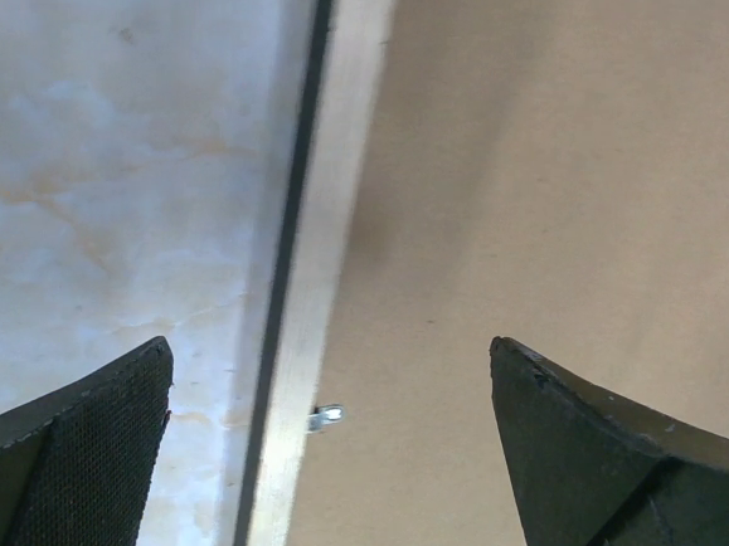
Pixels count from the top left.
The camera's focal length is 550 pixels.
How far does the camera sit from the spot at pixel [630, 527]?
It's 80 mm away.

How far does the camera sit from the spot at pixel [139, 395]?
It's 119 mm away.

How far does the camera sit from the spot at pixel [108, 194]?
It's 149 mm away.

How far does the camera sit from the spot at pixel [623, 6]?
It's 182 mm away.

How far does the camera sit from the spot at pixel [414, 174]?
It's 180 mm away.

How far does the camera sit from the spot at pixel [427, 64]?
It's 167 mm away.

